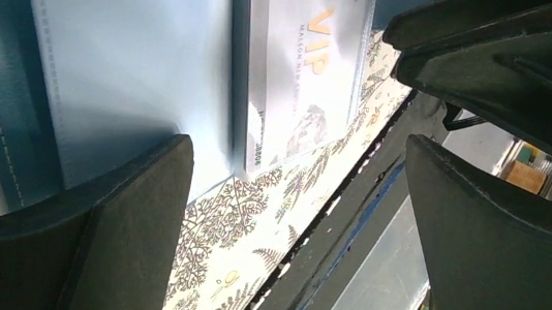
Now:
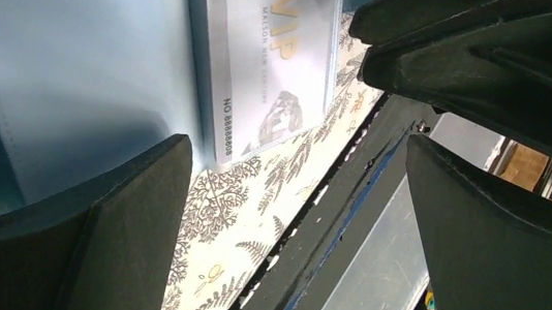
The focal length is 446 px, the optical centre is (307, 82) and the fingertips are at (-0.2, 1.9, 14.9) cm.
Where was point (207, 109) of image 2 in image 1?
[240, 120]
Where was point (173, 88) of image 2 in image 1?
[210, 99]
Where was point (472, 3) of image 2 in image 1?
[499, 17]
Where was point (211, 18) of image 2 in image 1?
[253, 34]
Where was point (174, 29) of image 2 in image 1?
[217, 44]
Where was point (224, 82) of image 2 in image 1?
[260, 95]
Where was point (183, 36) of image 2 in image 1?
[225, 51]
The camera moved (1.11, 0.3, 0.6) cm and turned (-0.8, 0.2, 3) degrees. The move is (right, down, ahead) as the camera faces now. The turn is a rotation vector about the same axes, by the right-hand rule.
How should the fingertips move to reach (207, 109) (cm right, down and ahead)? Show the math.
In image 1: (240, 120)
Lens distortion: small
Without the rotation = (240, 120) rotated by (0.8, -0.2, -3) degrees = (240, 117)
Parallax in x = 240 − 207 = 33 px
Pixels from centre = 240 − 307 = -67 px
Depth = (focal length × move right − pixels from centre × move ahead) ÷ parallax = (446 × 1.11 − (-67) × 0.6) ÷ 33 = (495.06 − (-40.2)) ÷ 33 = 535.26 ÷ 33 = 16.2 cm
Right of the camera = (x − centre x) × depth ÷ focal length = (207 − 307) × 16.2 ÷ 446 = -3.6 cm
Down from the camera = (y − centre y) × depth ÷ focal length = (109 − 82) × 16.2 ÷ 446 = 1.0 cm
Offset = (right, down, depth) − fingertips = (-3.6, 1.0, 16.2) − (-0.2, 1.9, 14.9) = (-3.4, -0.9, 1.3) cm
Is that point where the fingertips would close? maybe
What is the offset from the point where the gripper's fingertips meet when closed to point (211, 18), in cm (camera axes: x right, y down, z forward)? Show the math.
In image 1: (253, 34)
Lens distortion: small
Without the rotation = (253, 34) rotated by (0.8, -0.2, -3) degrees = (249, 31)
Parallax in x = 249 − 211 = 38 px
Pixels from centre = 249 − 307 = -58 px
Depth = (focal length × move right − pixels from centre × move ahead) ÷ parallax = (446 × 1.11 − (-58) × 0.6) ÷ 38 = (495.06 − (-34.8)) ÷ 38 = 529.86 ÷ 38 = 13.9 cm
Right of the camera = (x − centre x) × depth ÷ focal length = (211 − 307) × 13.9 ÷ 446 = -3.0 cm
Down from the camera = (y − centre y) × depth ÷ focal length = (18 − 82) × 13.9 ÷ 446 = -2.0 cm
Offset = (right, down, depth) − fingertips = (-3.0, -2.0, 13.9) − (-0.2, 1.9, 14.9) = (-2.8, -3.9, -1.0) cm
Is that point where the fingertips would close? no
